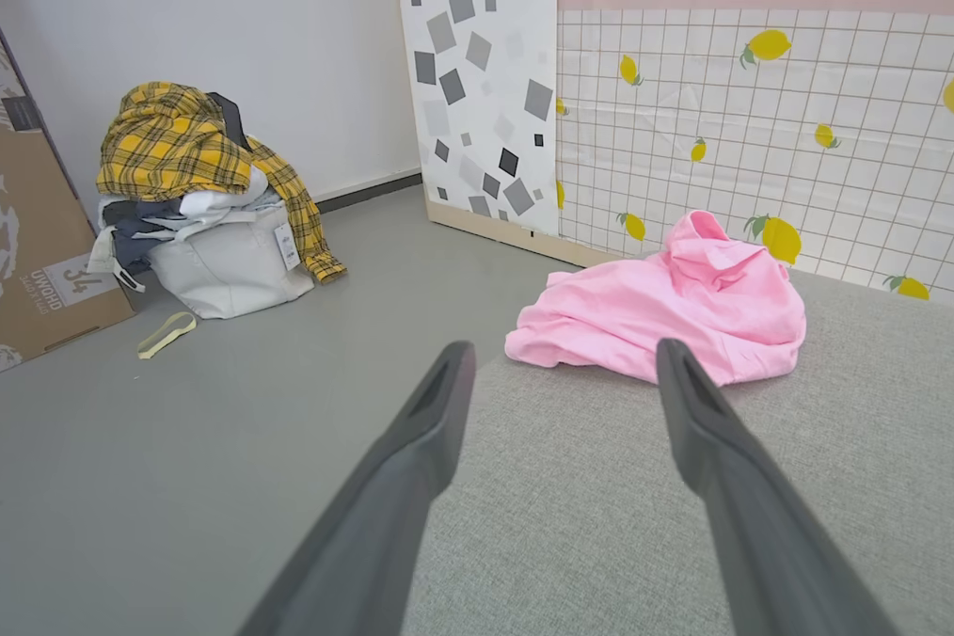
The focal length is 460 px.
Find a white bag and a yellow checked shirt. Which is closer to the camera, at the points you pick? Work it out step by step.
White bag: pixel (229, 272), depth: about 105.6 cm
Yellow checked shirt: pixel (173, 142), depth: about 90.9 cm
Comparison: 90.9 < 105.6
Closer: yellow checked shirt
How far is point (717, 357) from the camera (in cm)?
31.0
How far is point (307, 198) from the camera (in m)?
1.19
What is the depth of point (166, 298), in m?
1.22
